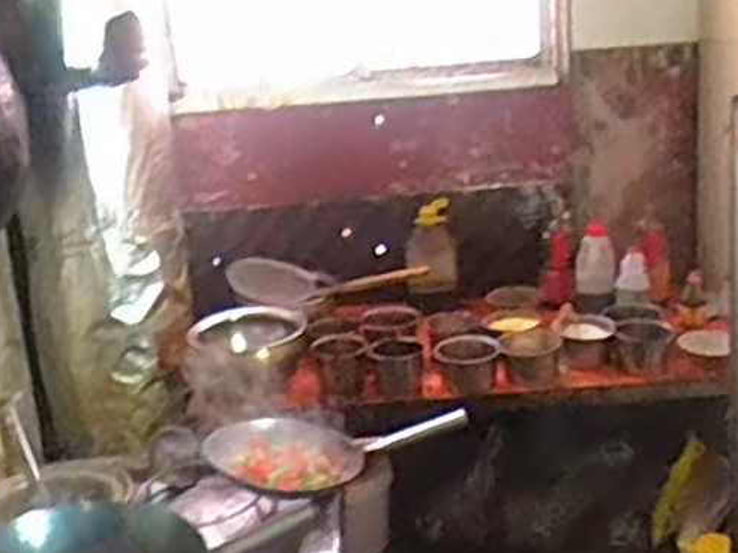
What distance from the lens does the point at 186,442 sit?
1.898 metres

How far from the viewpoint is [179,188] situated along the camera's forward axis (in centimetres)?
270.3

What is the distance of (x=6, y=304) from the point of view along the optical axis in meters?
2.355

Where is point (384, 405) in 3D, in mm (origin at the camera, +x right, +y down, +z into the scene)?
(37, 306, 2325)

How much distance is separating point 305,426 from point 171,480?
30.6 centimetres

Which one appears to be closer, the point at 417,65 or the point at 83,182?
the point at 83,182

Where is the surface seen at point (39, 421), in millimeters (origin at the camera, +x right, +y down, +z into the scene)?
(-838, 370, 2484)

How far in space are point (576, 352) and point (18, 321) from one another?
136.1cm

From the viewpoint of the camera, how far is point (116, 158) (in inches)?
88.56

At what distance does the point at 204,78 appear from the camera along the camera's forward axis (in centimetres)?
255.7

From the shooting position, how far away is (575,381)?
228.5cm

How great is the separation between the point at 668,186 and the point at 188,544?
1577 mm

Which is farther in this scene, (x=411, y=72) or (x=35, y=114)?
(x=411, y=72)

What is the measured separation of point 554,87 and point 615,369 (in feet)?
2.445

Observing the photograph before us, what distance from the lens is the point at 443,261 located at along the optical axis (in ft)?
8.520

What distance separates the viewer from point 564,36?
8.212 feet

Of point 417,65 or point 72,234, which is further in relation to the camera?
point 417,65

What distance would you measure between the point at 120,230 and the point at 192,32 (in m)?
0.591

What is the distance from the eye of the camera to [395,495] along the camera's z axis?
8.049 ft

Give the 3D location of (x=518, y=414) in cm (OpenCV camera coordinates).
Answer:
(35.8, 33.1, 234.7)

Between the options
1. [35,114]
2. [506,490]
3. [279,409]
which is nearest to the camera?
[279,409]

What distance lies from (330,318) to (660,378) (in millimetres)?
816

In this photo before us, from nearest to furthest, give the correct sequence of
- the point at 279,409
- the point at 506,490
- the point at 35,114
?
the point at 279,409, the point at 35,114, the point at 506,490
